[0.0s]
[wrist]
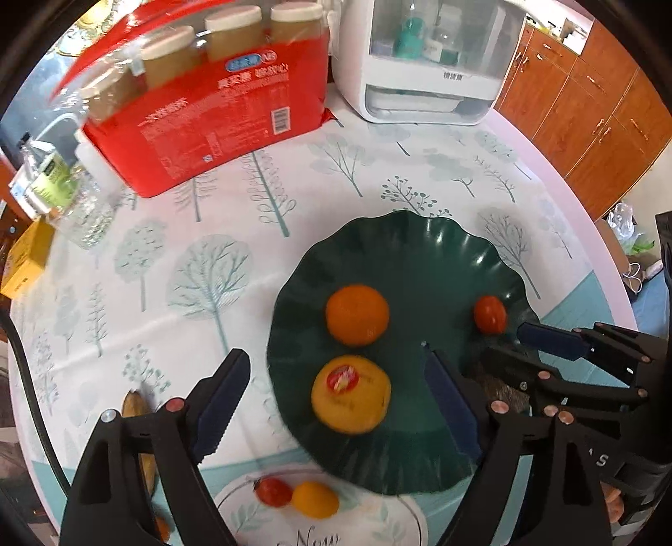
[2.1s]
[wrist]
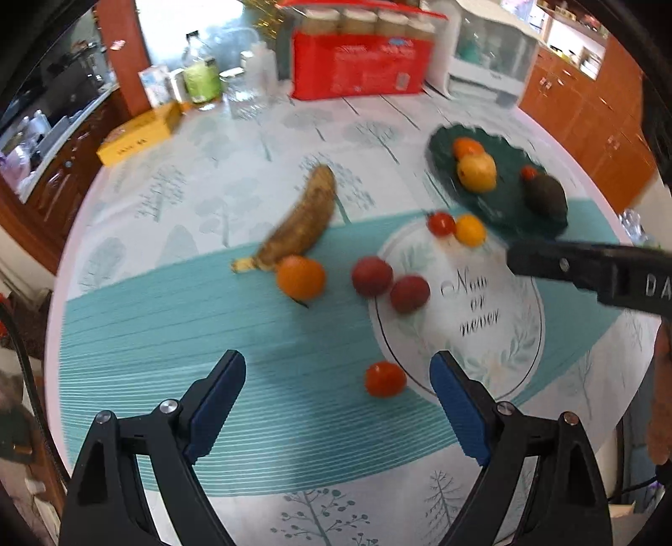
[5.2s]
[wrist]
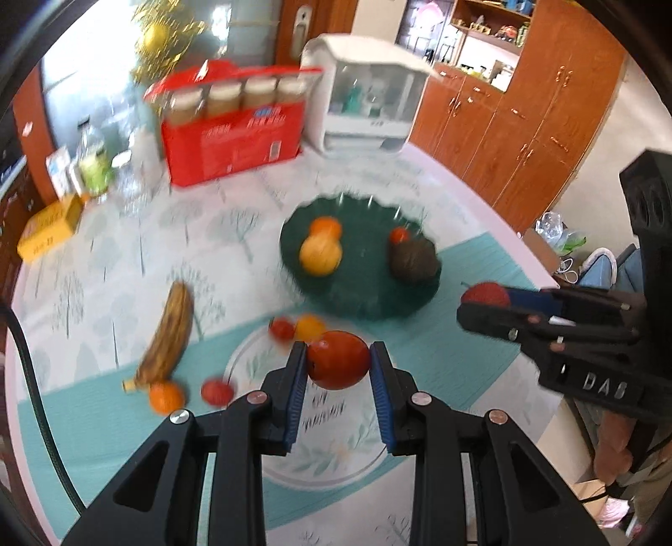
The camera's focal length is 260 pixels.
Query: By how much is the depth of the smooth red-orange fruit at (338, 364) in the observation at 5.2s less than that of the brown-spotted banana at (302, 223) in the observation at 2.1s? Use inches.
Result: 4.5 in.
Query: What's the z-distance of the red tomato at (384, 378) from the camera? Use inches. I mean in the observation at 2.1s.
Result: Approximately 6.8 in.
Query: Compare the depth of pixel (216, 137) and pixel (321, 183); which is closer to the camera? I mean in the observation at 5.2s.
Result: Pixel (216, 137).
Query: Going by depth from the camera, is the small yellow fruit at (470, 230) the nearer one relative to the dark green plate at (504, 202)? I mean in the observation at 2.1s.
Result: Yes.
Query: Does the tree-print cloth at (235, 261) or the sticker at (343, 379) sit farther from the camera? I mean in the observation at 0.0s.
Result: The tree-print cloth.
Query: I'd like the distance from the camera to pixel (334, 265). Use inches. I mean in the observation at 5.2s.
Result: Approximately 13.0 in.
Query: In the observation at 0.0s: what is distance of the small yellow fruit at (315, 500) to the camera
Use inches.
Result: Approximately 5.4 in.
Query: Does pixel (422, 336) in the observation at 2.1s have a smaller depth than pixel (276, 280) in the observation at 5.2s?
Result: Yes.
